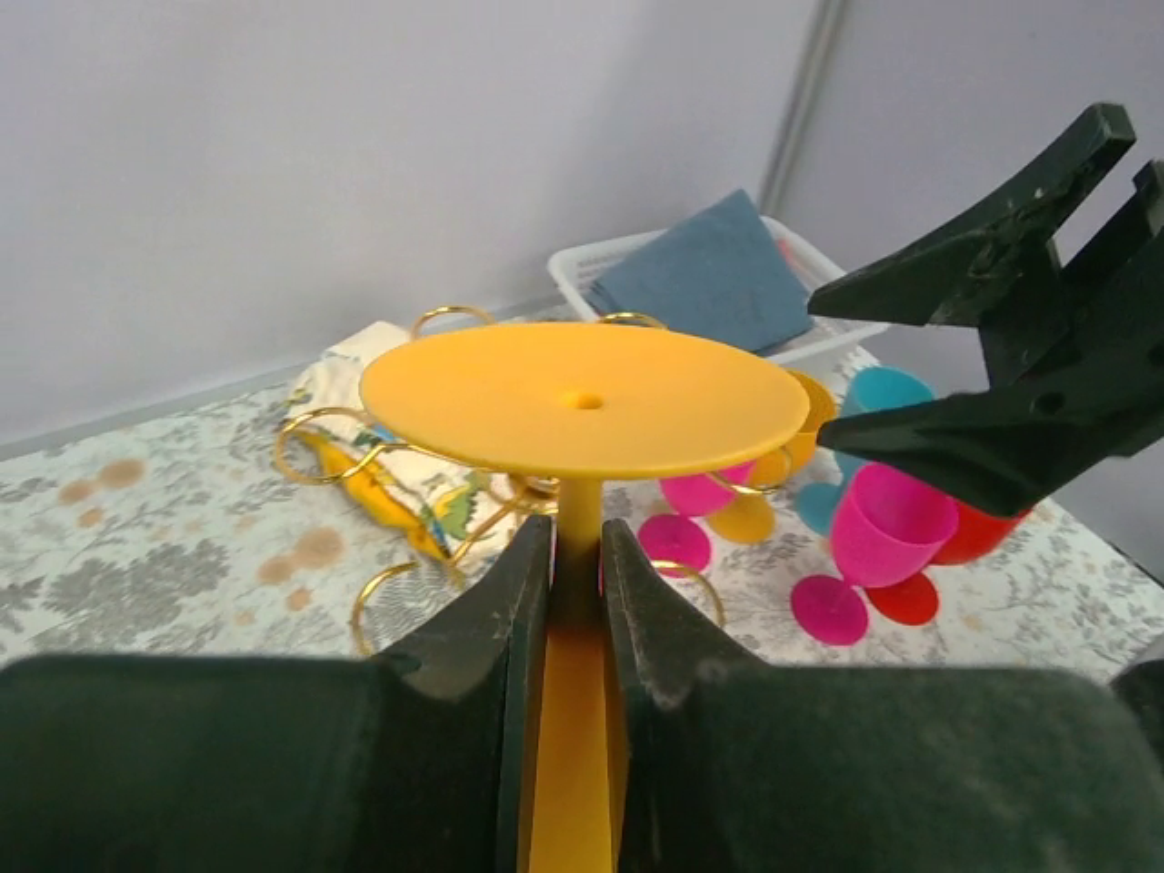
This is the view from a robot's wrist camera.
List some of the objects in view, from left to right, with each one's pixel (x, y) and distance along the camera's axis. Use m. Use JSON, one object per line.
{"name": "patterned yellow cloth", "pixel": [437, 502], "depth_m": 0.634}
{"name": "gold metal rack", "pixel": [533, 495], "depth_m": 0.638}
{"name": "pink plastic cup", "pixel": [695, 495], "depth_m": 0.582}
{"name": "blue folded cloth", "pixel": [719, 273], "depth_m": 0.853}

